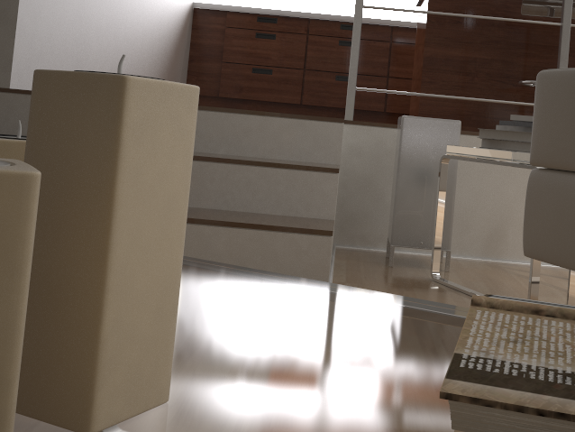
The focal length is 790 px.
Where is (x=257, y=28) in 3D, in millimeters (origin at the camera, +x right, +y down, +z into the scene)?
(-228, -1373, 5712)

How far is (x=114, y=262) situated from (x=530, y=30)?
3892 millimetres

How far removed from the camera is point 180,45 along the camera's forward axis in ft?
18.0

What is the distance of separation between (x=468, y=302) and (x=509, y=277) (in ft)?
1.61

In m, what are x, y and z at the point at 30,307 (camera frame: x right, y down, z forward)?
(-0.13, 0.05, 0.44)

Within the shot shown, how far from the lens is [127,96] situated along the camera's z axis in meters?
0.41

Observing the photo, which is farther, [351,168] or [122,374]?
[351,168]

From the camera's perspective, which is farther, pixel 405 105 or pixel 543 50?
pixel 405 105

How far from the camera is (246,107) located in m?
5.81

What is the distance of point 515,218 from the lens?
279 centimetres

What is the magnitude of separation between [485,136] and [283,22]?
3731 millimetres

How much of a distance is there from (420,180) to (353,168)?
0.38m

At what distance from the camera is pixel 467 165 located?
2779 millimetres

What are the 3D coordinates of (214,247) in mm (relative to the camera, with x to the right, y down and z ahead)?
(-187, 78, 2113)

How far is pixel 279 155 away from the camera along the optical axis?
2.58 metres

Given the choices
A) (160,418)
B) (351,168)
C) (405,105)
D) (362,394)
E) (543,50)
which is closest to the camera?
(160,418)

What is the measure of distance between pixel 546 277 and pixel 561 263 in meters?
1.09

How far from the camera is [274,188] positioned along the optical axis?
2.34m

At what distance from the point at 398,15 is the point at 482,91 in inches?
96.4

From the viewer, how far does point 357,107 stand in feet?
18.8

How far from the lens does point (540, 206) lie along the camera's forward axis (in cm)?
158

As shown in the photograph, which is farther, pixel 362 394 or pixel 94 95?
pixel 362 394

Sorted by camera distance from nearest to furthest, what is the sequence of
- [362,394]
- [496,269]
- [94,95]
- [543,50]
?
1. [94,95]
2. [362,394]
3. [496,269]
4. [543,50]
